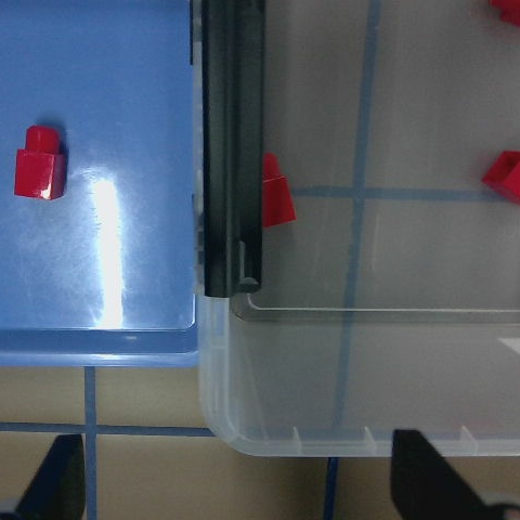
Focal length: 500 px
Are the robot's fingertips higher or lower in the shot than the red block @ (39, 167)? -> lower
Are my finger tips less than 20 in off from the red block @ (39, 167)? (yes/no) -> yes
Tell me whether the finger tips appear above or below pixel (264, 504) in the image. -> above
